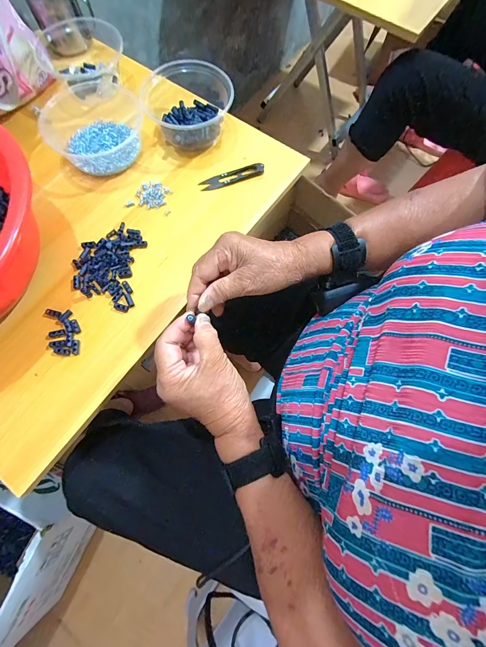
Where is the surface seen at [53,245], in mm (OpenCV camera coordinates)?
(-271, -111, 404)

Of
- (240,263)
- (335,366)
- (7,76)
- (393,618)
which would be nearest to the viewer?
(393,618)

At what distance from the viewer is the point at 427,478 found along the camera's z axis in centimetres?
14.6

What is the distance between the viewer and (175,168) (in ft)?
1.469

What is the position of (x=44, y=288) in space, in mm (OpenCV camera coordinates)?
(-271, -48, 387)

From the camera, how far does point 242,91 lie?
1097 millimetres

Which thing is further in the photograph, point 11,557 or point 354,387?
point 11,557

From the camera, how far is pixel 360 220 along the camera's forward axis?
0.297 m

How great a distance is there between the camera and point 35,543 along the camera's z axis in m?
0.489

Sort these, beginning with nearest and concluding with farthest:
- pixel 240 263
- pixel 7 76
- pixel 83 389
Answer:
pixel 240 263 → pixel 83 389 → pixel 7 76

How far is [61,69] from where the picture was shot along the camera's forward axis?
19.86 inches

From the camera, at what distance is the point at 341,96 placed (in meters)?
1.177

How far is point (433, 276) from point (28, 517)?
0.718 meters

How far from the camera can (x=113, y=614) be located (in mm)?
680

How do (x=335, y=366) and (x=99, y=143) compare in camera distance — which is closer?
(x=335, y=366)

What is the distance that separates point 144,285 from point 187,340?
0.135 metres

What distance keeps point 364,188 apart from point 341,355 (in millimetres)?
1036

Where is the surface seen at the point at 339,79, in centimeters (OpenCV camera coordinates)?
(39.7, -100.2, 116.1)

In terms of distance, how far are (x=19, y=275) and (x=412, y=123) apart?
92.4cm

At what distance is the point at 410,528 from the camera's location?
0.142 m

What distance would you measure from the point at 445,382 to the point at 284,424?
172 millimetres

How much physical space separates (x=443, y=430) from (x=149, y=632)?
2.960 feet

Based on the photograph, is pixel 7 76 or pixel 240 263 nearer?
pixel 240 263
